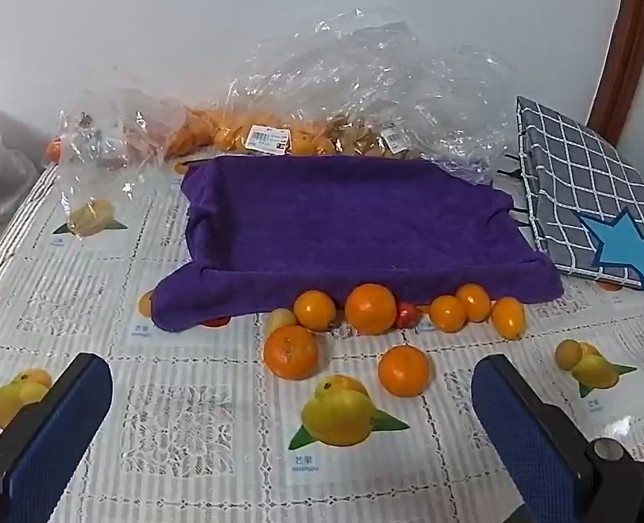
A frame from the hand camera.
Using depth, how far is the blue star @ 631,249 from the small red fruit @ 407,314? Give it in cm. 34.2
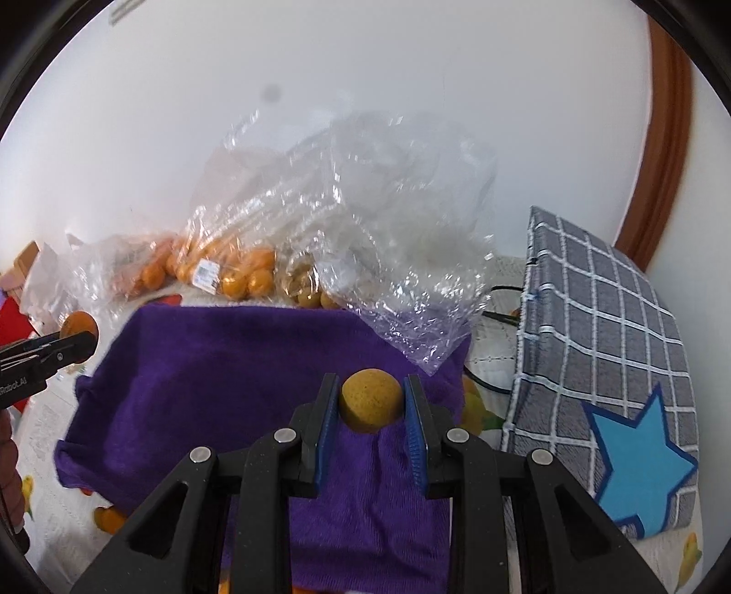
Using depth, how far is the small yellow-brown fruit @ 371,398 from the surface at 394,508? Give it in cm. 10.0
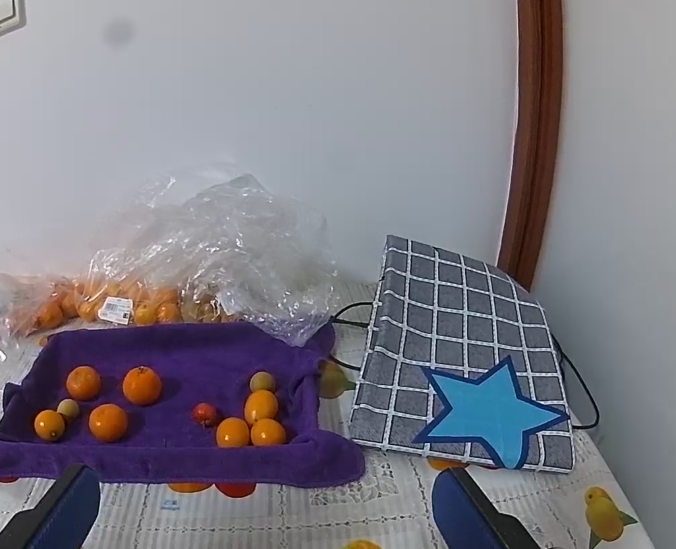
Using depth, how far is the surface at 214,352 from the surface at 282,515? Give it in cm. 24.3
